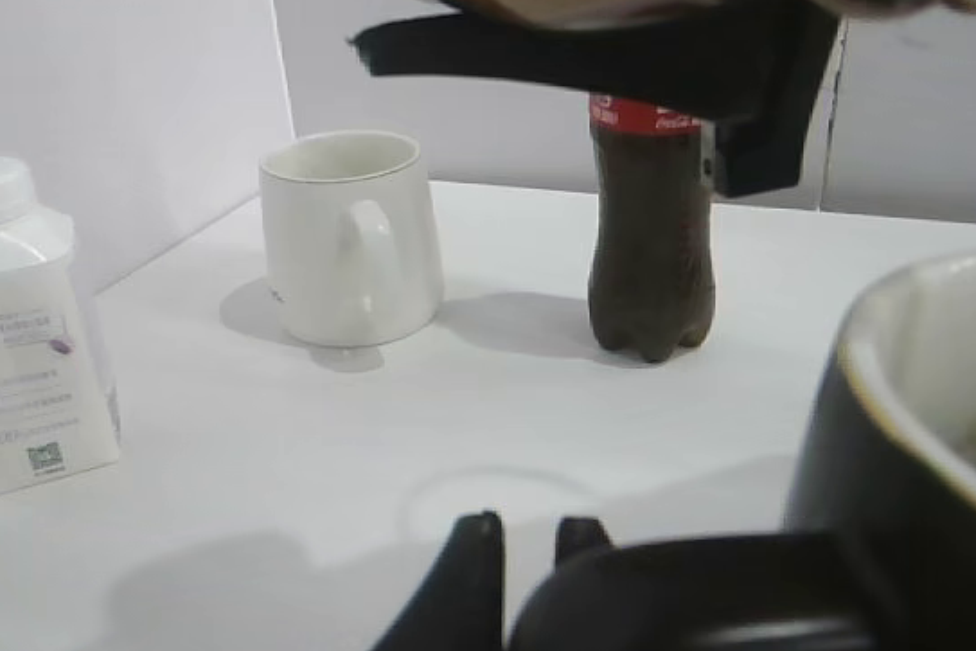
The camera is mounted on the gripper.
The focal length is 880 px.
breadth of the white mug: 8.6 cm
nearer to lens (the cola bottle / the white jar): The white jar
estimated depth of the white mug: 41.2 cm
point-to-point distance the white mug seen at (349, 238)–the cola bottle seen at (651, 231): 13.9 cm
